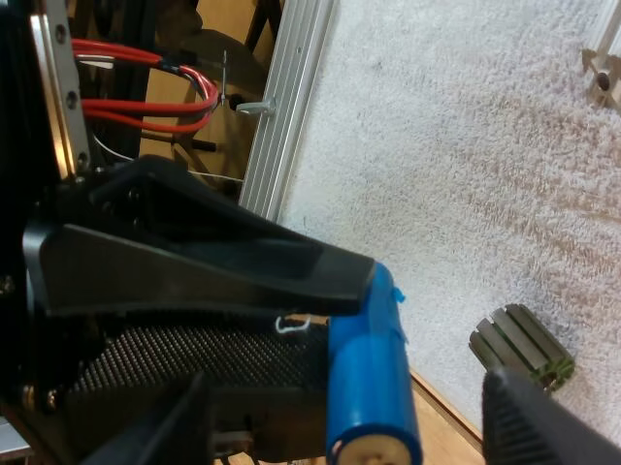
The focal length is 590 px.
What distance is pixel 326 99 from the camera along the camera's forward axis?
560 millimetres

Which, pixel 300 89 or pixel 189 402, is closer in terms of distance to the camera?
pixel 189 402

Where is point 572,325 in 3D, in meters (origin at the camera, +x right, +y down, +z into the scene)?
(0.138, 0.045, 0.323)

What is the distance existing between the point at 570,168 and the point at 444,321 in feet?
0.435

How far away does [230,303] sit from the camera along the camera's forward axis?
5.47 inches

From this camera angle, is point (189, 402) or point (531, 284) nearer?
point (189, 402)

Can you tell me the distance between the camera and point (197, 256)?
0.458ft

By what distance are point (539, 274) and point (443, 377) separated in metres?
0.103

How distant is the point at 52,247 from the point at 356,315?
0.070 m

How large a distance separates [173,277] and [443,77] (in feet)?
1.105

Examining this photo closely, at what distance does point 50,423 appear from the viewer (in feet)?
0.515

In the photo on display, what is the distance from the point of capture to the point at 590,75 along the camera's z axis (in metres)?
0.317

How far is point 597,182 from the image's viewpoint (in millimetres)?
316

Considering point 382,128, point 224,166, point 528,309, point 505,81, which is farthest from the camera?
point 224,166

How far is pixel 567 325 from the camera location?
32.5cm

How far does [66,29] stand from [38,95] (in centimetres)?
1.8

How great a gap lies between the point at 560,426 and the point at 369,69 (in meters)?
0.455

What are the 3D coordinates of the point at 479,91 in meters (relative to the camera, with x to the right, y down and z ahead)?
(0.107, -0.100, 0.393)

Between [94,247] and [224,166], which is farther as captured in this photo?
[224,166]

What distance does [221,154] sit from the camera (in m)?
2.892

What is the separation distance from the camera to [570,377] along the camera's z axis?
12.67 inches

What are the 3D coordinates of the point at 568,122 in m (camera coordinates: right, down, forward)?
(0.140, -0.067, 0.334)

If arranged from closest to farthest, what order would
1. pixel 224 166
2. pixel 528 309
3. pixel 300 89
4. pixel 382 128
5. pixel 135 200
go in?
pixel 135 200 → pixel 528 309 → pixel 382 128 → pixel 300 89 → pixel 224 166
